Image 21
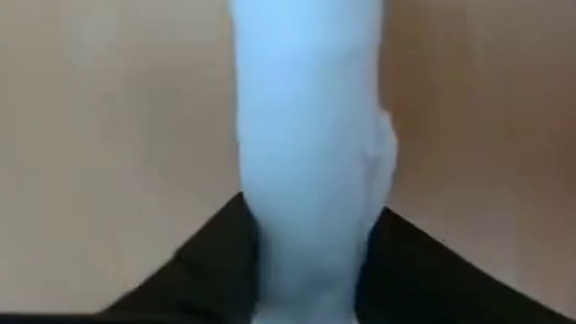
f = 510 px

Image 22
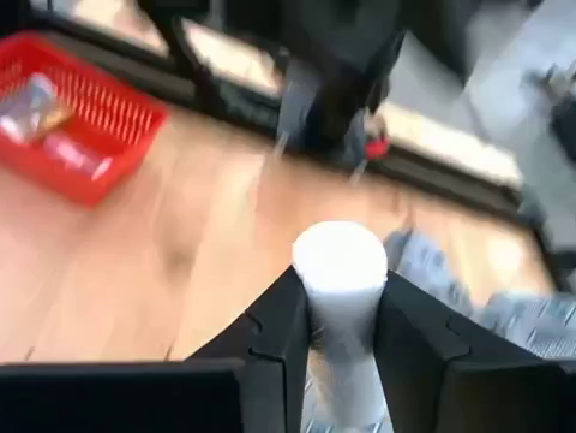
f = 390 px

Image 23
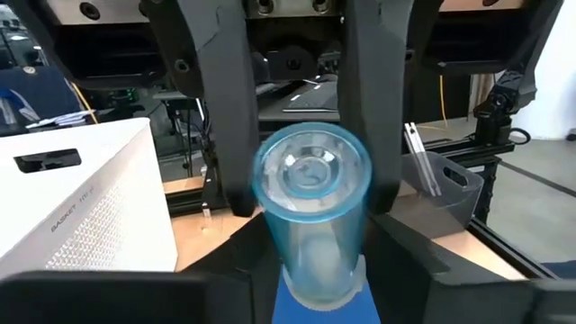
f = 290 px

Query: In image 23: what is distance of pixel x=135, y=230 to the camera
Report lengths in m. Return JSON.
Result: {"result_m": 0.294}
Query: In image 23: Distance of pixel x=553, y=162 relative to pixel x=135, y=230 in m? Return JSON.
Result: {"result_m": 3.259}
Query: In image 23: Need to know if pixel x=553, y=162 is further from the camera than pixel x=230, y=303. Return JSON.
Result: {"result": true}
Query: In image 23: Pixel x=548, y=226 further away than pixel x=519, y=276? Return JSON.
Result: {"result": true}
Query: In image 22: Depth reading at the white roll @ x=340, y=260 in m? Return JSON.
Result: {"result_m": 0.091}
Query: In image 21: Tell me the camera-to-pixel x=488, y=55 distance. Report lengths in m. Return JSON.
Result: {"result_m": 0.123}
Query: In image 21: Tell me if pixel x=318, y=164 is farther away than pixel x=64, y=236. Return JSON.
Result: {"result": false}
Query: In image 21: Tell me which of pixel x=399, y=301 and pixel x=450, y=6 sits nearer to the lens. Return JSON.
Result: {"result": "pixel x=399, y=301"}
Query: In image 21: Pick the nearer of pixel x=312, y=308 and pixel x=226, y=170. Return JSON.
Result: {"result": "pixel x=312, y=308"}
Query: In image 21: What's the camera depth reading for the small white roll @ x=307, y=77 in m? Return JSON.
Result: {"result_m": 0.075}
